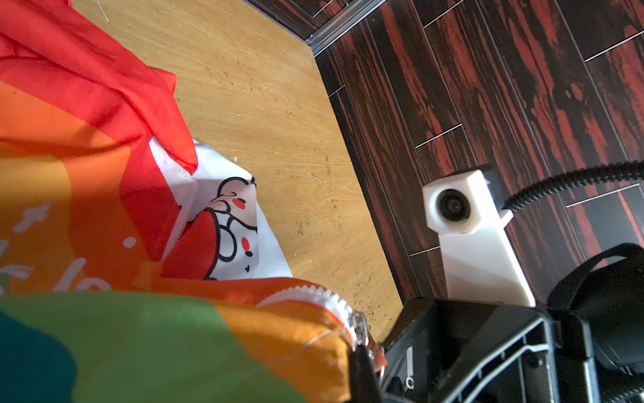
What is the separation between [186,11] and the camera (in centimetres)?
41.3

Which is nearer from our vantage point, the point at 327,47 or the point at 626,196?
the point at 626,196

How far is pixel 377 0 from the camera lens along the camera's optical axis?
26.11 inches

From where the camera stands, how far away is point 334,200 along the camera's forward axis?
0.560 m

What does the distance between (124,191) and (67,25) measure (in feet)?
0.362

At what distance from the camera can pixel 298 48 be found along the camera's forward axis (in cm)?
66.3

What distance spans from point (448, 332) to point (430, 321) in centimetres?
1.5

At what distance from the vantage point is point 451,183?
15.8 cm

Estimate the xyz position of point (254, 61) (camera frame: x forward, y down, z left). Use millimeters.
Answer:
(501, -229, 115)

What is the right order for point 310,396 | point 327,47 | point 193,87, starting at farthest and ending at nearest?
1. point 327,47
2. point 193,87
3. point 310,396

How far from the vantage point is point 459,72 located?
58.5 centimetres

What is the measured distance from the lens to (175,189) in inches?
10.14

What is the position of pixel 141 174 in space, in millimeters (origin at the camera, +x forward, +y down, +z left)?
(241, -20, 146)

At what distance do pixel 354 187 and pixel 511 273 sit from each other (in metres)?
0.502

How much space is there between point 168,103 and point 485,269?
262mm

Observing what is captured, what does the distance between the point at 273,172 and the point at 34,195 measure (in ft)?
0.922

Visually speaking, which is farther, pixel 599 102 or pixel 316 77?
pixel 316 77

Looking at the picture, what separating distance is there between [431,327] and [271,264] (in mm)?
226

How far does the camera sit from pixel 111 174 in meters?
0.214

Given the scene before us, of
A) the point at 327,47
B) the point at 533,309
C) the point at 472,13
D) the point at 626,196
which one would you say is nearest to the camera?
the point at 533,309

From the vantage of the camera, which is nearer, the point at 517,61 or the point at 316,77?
the point at 517,61

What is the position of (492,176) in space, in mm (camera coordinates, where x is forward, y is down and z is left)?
(156, -14, -101)

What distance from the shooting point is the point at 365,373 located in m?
0.073
